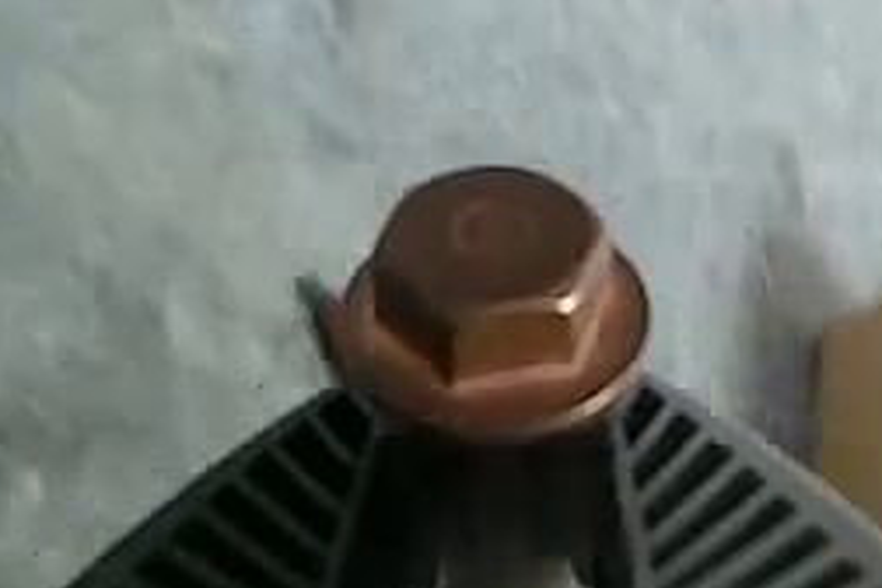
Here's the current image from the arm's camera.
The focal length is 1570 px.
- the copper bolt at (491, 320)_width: 2.0 cm.
